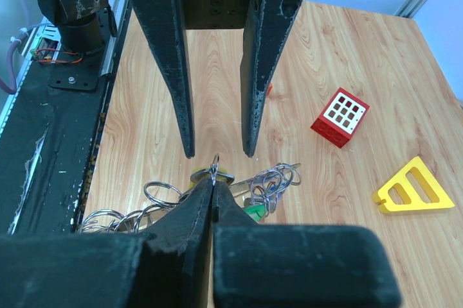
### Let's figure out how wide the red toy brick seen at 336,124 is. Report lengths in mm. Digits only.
62

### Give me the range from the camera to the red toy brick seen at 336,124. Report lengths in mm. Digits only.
457

